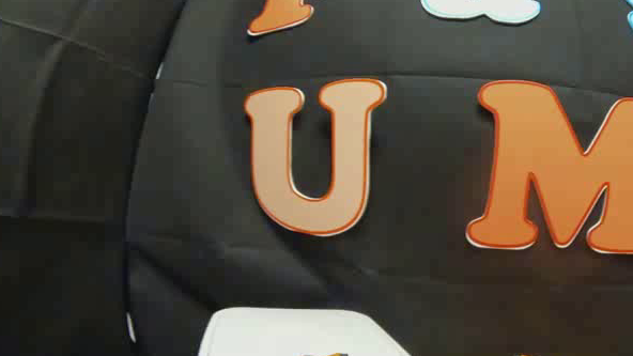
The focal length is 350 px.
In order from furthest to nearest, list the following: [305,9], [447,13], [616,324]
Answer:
[305,9]
[447,13]
[616,324]

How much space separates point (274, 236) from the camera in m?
0.70

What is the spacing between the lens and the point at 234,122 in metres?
0.76

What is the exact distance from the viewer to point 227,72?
78.9cm

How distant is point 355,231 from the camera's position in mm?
605

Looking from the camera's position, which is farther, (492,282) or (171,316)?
(171,316)

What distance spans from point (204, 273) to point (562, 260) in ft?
2.41

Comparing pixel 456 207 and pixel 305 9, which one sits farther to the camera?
pixel 305 9

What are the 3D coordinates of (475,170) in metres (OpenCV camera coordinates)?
(0.258, -0.016, 0.517)

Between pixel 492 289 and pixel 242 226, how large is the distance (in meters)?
0.52

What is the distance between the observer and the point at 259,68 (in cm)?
74.8

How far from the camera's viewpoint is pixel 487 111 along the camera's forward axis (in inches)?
20.25

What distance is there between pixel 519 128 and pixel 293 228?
460 mm

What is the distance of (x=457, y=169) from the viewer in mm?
531

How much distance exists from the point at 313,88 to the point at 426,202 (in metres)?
0.34

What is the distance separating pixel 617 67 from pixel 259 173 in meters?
0.74

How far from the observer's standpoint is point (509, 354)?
484 millimetres

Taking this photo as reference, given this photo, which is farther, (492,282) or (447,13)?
(447,13)

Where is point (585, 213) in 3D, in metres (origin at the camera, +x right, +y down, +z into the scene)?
(0.424, 0.061, 0.422)

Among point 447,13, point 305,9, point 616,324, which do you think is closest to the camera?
point 616,324

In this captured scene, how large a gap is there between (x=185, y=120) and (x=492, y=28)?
2.282ft

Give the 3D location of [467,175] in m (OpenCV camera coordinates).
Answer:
(0.246, -0.006, 0.522)

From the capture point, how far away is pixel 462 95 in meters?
0.54
